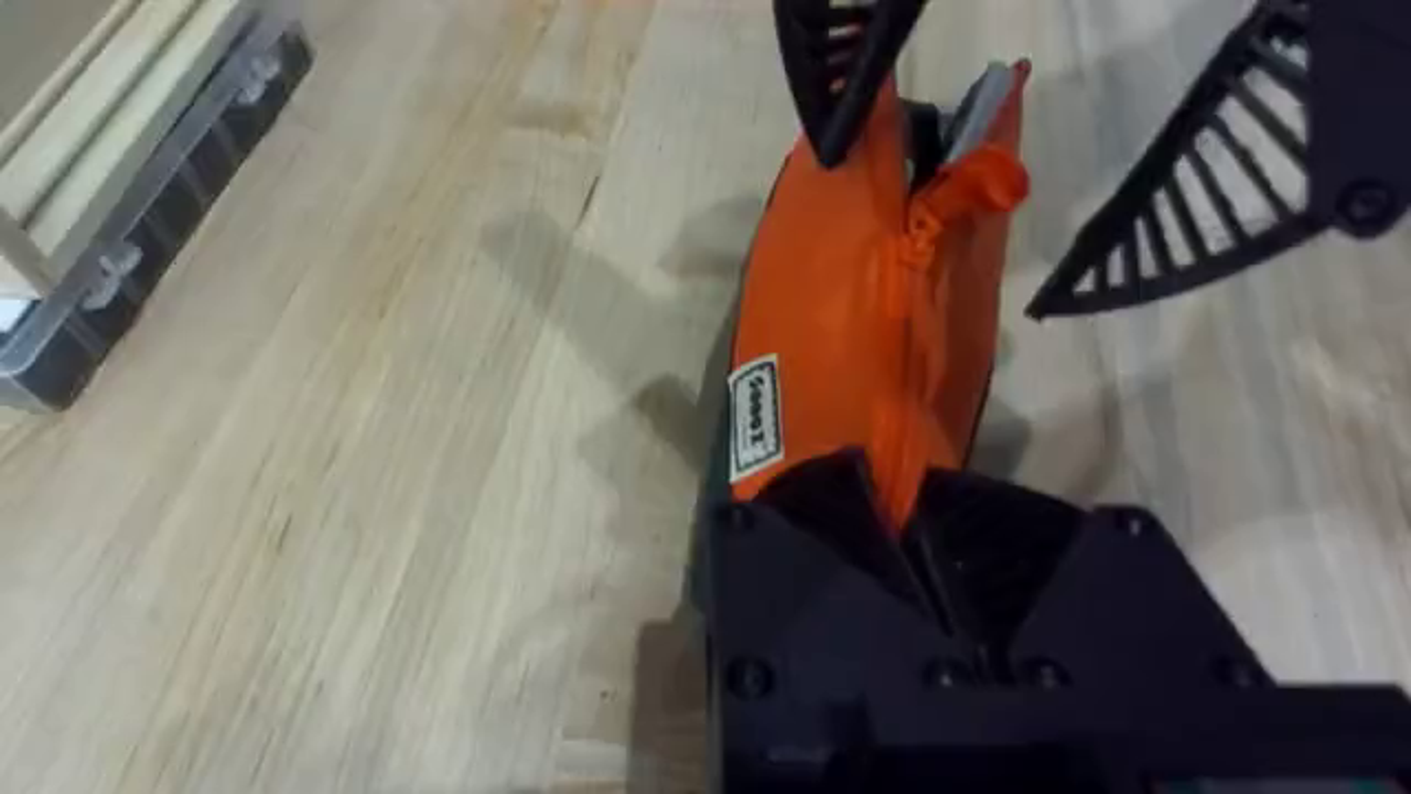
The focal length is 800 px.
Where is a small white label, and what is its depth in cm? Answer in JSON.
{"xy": [757, 420], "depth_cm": 23.3}
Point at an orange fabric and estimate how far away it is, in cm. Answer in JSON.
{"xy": [869, 296], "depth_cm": 21.3}
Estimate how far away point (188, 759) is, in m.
0.223
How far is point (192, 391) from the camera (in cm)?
27.7
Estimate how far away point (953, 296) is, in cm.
21.7
